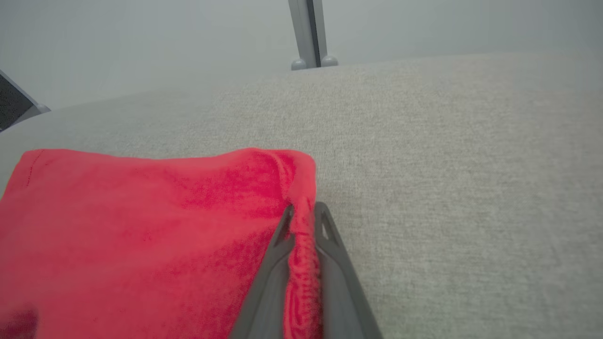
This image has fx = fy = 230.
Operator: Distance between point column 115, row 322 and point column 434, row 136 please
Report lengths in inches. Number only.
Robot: 8.2
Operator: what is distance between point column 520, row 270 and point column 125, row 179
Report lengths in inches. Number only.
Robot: 9.3
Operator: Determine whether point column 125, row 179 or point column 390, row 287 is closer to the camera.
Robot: point column 390, row 287
